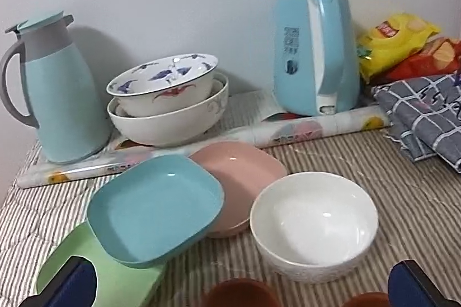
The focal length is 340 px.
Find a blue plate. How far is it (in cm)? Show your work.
Location: (159, 206)
Endpoints: (99, 243), (212, 176)
Apparent size = √((212 − 99)² + (243 − 176)²) = 131 px
Real size ≈ 14.5 cm
Distance from the camera = focal length × real size / apparent size = 340 × 14.5 / 131 = 37.6 cm
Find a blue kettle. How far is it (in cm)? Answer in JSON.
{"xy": [69, 117], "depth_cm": 49.3}
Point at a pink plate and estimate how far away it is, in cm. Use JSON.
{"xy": [243, 168], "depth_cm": 46.7}
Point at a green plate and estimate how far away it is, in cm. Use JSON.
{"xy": [125, 289], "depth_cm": 33.4}
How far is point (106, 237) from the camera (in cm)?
34.7
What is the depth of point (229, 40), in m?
0.600
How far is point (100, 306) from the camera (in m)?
0.319
